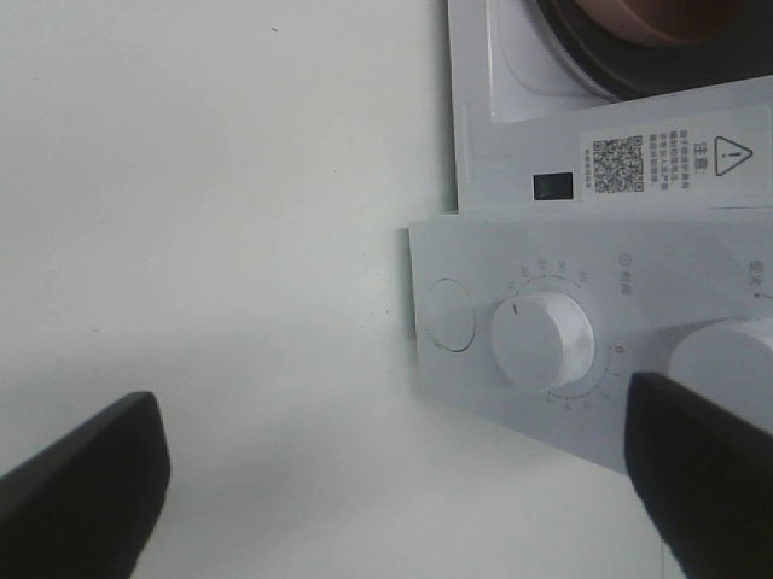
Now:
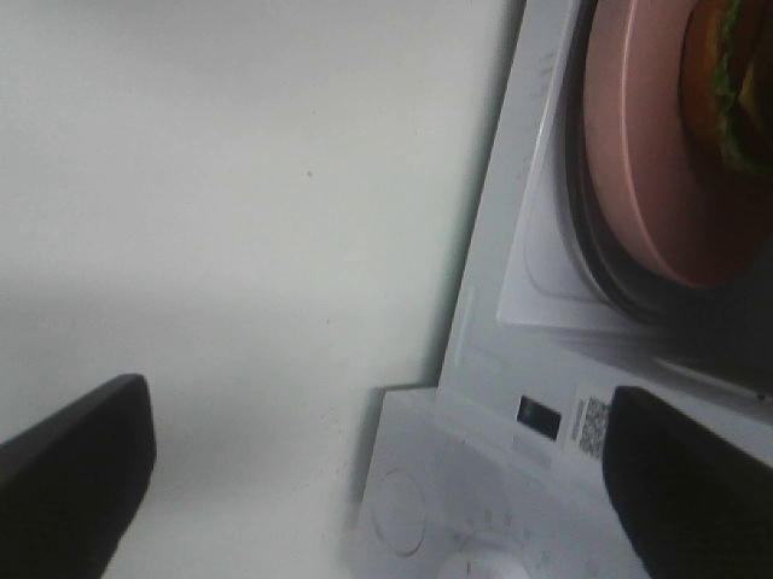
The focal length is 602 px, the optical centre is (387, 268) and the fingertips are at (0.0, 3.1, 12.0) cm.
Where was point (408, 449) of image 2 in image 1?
[443, 259]
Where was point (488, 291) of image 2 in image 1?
[480, 98]
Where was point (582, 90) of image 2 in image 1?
out of view
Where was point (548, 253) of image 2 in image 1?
[529, 54]
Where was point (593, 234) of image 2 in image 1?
[570, 28]
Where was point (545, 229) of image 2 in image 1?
[519, 31]
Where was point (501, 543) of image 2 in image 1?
[541, 286]
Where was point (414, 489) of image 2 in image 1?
[457, 288]
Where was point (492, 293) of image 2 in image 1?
[484, 98]
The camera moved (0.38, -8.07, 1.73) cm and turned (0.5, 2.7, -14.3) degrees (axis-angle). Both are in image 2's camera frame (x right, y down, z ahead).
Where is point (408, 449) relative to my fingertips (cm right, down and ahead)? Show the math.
In image 1: (443, 259)
Lens distortion: small
Corrected for the turn = (443, 259) rotated by (-0.5, -2.7, 14.3) degrees = (415, 275)
Parallax in y = 275 - 449 = -174 px
Pixels from centre = 275 - 268 = 7 px
Depth = (focal length * move down - pixels from centre * move ahead) / parallax = (602 * (-8.07) - 7 * 1.73) / (-174) = (-4858.14 - 12.11) / (-174) = -4870.25 / (-174) = 28.0 cm
Right of the camera = (x - centre x) * depth / focal length = (408 - 387) * 28.0 / 602 = 1.0 cm
Down from the camera = (y - centre y) * depth / focal length = (449 - 268) * 28.0 / 602 = 8.4 cm
From the fingertips = (right, down, depth) - fingertips = (1.0, 8.4, 28.0) - (0.0, 3.1, 12.0) = (1.0, 5.3, 16.0) cm
Would closing now pinch that exact spot? no
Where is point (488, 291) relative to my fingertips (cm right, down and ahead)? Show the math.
In image 1: (480, 98)
Lens distortion: small
Corrected for the turn = (480, 98) rotated by (-0.5, -2.7, 14.3) degrees = (489, 129)
Parallax in y = 129 - 291 = -162 px
Pixels from centre = 129 - 268 = -139 px
Depth = (focal length * move down - pixels from centre * move ahead) / parallax = (602 * (-8.07) - (-139) * 1.73) / (-162) = (-4858.14 - (-240.47)) / (-162) = -4617.67 / (-162) = 28.5 cm
Right of the camera = (x - centre x) * depth / focal length = (488 - 387) * 28.5 / 602 = 4.8 cm
Down from the camera = (y - centre y) * depth / focal length = (291 - 268) * 28.5 / 602 = 1.1 cm
From the fingertips = (right, down, depth) - fingertips = (4.8, 1.1, 28.5) - (0.0, 3.1, 12.0) = (4.8, -2.0, 16.5) cm
Would closing now pinch that exact spot? no
